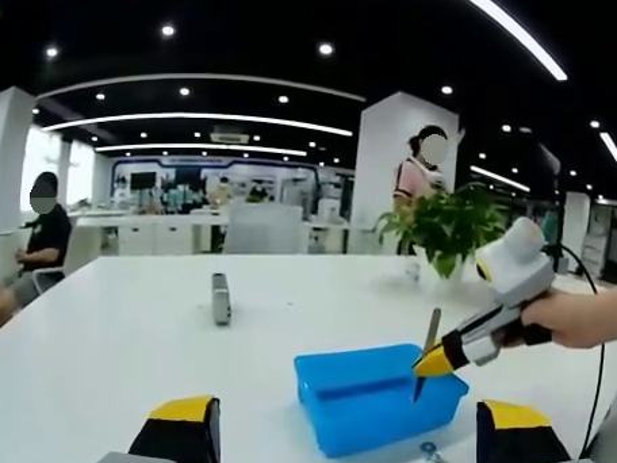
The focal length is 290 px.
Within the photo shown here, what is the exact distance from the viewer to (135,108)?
3810mm

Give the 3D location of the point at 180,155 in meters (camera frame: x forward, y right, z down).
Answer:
(4.812, -2.398, -1.448)

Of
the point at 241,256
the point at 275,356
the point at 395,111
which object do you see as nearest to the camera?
the point at 275,356

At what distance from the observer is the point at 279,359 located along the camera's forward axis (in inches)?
15.32

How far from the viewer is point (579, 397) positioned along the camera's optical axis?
21.9 centimetres

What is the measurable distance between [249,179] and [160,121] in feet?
6.835

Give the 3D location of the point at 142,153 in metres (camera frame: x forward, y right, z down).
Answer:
(4.622, -3.168, -1.526)

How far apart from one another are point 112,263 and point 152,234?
1.663 meters

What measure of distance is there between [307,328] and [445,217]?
1.485 feet

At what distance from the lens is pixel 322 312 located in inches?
23.20

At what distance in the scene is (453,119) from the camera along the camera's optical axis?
3.181m

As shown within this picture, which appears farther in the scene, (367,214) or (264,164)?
(264,164)

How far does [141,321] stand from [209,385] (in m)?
0.248

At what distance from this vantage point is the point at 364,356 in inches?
12.69

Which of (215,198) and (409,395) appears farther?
(215,198)

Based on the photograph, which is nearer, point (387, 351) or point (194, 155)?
point (387, 351)

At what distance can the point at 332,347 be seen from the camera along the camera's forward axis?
0.435 meters

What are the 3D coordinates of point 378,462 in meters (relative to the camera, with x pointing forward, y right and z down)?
(0.196, 0.057, 0.214)

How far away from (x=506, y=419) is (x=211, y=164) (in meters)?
5.380

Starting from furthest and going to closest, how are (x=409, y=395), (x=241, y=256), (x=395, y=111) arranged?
(x=395, y=111), (x=241, y=256), (x=409, y=395)

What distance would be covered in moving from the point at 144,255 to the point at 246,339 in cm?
234.8

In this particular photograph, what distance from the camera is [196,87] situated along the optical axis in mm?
3616

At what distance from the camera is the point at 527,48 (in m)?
1.289
